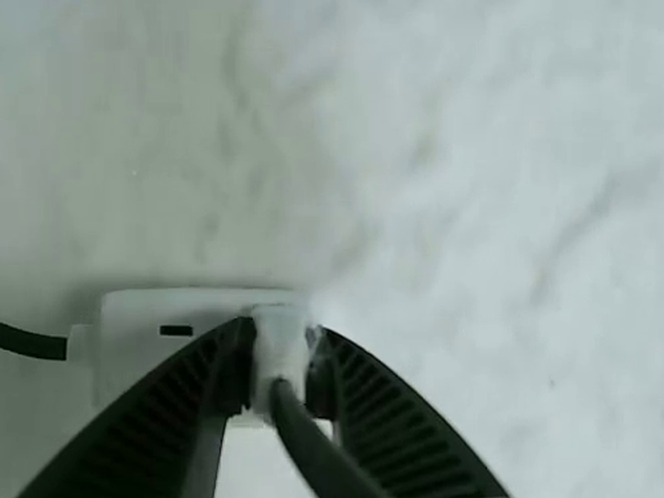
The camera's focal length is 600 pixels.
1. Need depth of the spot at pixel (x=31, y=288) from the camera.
13.0 centimetres
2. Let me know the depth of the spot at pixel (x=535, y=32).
12.6 centimetres
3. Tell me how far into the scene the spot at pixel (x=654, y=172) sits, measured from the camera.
13.0 centimetres
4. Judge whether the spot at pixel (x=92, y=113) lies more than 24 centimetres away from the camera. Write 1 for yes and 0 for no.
0
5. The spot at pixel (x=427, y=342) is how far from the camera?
13.5 centimetres
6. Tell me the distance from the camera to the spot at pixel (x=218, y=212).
13.0 centimetres
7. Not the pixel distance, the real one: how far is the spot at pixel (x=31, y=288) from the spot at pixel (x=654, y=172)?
13.5 centimetres
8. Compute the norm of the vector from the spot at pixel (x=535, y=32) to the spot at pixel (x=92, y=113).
9.3 centimetres
